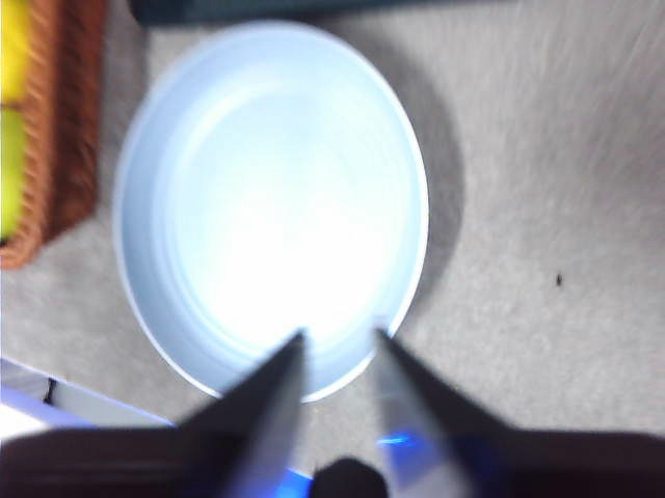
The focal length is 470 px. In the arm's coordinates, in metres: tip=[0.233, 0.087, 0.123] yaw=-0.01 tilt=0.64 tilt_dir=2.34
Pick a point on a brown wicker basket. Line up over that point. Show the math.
Brown wicker basket: pixel (58, 108)
Spot straight below the gripper: (451, 325)
Offset right in the picture ≈ -0.220 m
Offset up in the picture ≈ 0.121 m
Picture right, in the arm's axes = (cos(yaw), sin(yaw)) = (cos(-0.01), sin(-0.01)) = (1.000, -0.010)
Picture up, in the arm's axes = (-sin(yaw), cos(yaw)) = (0.010, 1.000)
Move = offset right · picture right + offset up · picture up = -0.220 · (1.000, -0.010) + 0.121 · (0.010, 1.000) = (-0.219, 0.123) m
Goal = tip + move = (0.233, 0.087) + (-0.219, 0.123) = (0.014, 0.210) m
Distance to move = √((-0.219)² + 0.123²) = 0.251 m
Lined up before moving (within 0.02 m)? 0.251 ≥ 0.02, so no
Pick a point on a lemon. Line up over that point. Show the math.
Lemon: pixel (12, 134)
Spot straight below the gripper: (451, 325)
Offset right in the picture ≈ -0.253 m
Offset up in the picture ≈ 0.107 m
Picture right, in the arm's axes = (cos(yaw), sin(yaw)) = (cos(-0.01), sin(-0.01)) = (1.000, -0.010)
Picture up, in the arm's axes = (-sin(yaw), cos(yaw)) = (0.010, 1.000)
Move = offset right · picture right + offset up · picture up = -0.253 · (1.000, -0.010) + 0.107 · (0.010, 1.000) = (-0.252, 0.110) m
Goal = tip + move = (0.233, 0.087) + (-0.252, 0.110) = (-0.019, 0.197) m
Distance to move = √((-0.252)² + 0.110²) = 0.275 m
Lined up before moving (within 0.02 m)? 0.275 ≥ 0.02, so no
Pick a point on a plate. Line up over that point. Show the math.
Plate: pixel (271, 199)
Spot straight below the gripper: (451, 325)
Offset right in the picture ≈ -0.101 m
Offset up in the picture ≈ 0.066 m
Picture right, in the arm's axes = (cos(yaw), sin(yaw)) = (cos(-0.01), sin(-0.01)) = (1.000, -0.010)
Picture up, in the arm's axes = (-sin(yaw), cos(yaw)) = (0.010, 1.000)
Move = offset right · picture right + offset up · picture up = -0.101 · (1.000, -0.010) + 0.066 · (0.010, 1.000) = (-0.100, 0.067) m
Goal = tip + move = (0.233, 0.087) + (-0.100, 0.067) = (0.133, 0.154) m
Distance to move = √((-0.100)² + 0.067²) = 0.120 m
Lined up before moving (within 0.02 m)? 0.120 ≥ 0.02, so no
